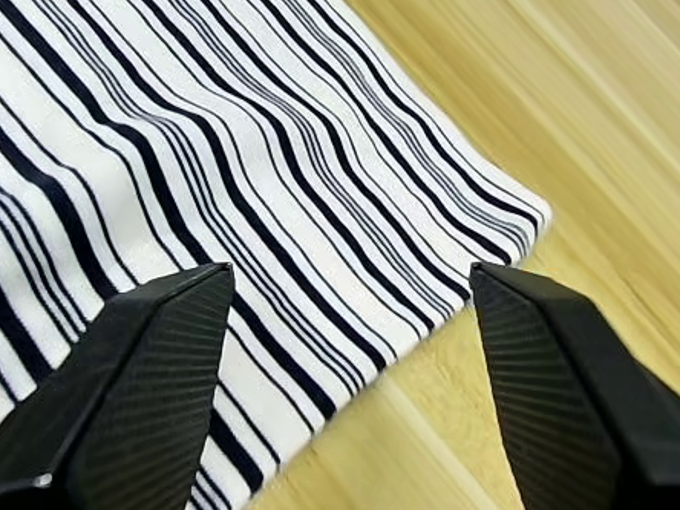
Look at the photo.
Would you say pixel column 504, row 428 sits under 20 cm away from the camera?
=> yes
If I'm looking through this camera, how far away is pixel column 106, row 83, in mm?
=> Depth: 143 mm.
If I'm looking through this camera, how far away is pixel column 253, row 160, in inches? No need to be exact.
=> Maybe 6 in.
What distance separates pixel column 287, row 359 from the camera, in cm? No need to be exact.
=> 12 cm, roughly.
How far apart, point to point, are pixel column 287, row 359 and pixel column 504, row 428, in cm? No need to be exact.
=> That's roughly 6 cm.
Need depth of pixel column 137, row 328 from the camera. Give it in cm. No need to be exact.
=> It's about 7 cm away.
